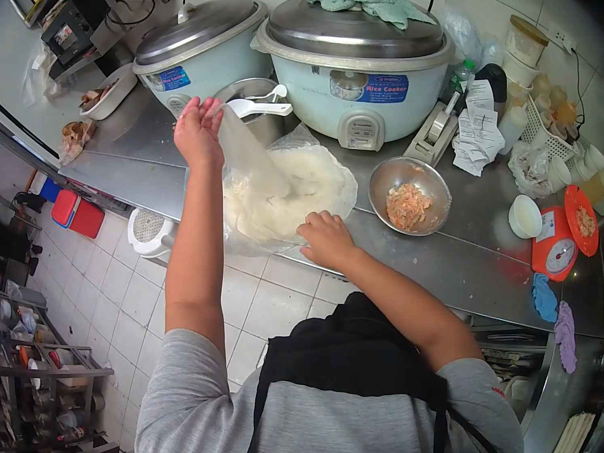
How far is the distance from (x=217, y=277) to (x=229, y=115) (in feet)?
0.836

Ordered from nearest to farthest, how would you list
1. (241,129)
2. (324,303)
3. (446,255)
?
(241,129) → (446,255) → (324,303)

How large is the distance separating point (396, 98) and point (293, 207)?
12.31 inches

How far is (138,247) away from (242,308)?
632 millimetres

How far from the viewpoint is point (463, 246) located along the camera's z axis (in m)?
0.457

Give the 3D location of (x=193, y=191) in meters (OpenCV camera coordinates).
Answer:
(-0.142, -0.046, 0.304)

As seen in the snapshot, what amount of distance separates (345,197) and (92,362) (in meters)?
2.131

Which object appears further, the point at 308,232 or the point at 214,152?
the point at 308,232

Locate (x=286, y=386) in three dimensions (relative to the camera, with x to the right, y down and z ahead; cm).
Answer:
(-1.3, 15.4, 20.5)

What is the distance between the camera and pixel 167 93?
1.825 ft

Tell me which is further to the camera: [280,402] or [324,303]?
[324,303]

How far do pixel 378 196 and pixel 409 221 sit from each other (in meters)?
0.084

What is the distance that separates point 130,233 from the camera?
1.029m

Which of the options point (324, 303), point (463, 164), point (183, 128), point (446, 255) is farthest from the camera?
point (324, 303)

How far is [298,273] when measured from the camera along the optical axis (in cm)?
130.6

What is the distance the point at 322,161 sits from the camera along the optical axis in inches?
22.50

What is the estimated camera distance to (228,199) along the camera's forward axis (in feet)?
1.811

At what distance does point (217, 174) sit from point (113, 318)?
1.762 metres

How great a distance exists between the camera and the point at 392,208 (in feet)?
1.624

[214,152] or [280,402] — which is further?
[214,152]

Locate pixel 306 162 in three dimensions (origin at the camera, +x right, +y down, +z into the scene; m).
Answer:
(0.011, -0.151, 0.574)

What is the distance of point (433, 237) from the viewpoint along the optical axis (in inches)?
18.68

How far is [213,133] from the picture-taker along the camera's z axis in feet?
1.136
